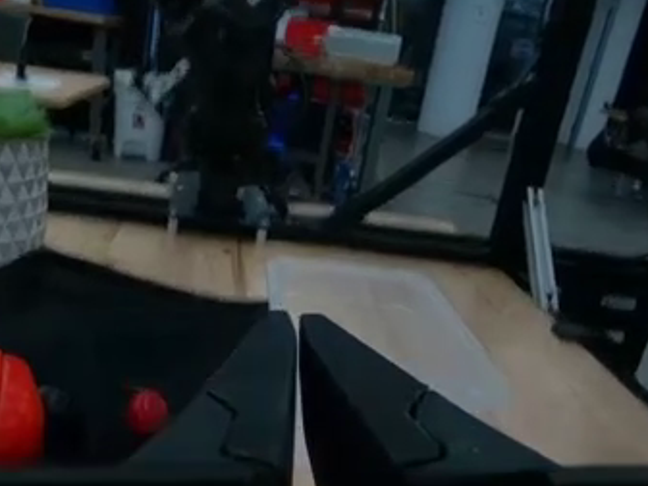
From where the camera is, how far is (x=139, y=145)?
13.202ft

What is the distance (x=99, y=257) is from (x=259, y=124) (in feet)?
0.768

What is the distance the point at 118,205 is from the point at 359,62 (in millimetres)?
1859

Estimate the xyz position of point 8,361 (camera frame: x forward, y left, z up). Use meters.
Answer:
(0.315, 0.169, -0.064)

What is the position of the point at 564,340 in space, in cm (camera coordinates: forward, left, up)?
(65.4, -23.4, -9.6)

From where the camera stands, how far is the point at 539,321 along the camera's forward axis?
695 millimetres

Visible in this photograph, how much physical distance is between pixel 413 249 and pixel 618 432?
1.253 feet

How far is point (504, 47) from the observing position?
5.457 m

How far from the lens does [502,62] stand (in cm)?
548.2

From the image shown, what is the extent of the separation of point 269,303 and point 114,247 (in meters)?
0.218

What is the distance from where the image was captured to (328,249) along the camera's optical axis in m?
0.807

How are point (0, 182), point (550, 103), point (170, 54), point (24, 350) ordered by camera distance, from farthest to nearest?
point (550, 103) > point (170, 54) > point (0, 182) > point (24, 350)

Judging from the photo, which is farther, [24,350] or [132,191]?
[132,191]

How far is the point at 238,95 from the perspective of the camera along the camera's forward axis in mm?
676

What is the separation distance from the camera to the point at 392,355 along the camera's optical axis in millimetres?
526

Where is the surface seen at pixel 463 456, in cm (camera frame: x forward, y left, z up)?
(6.3, -1.3, -2.1)

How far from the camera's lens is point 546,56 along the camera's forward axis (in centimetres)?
74.6

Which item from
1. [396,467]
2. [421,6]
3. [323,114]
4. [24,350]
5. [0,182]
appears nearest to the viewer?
[396,467]

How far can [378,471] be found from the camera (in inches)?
2.66

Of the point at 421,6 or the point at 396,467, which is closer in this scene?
the point at 396,467

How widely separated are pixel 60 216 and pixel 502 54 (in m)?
5.296

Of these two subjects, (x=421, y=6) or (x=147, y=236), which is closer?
(x=147, y=236)

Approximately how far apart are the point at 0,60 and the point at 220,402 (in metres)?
3.084
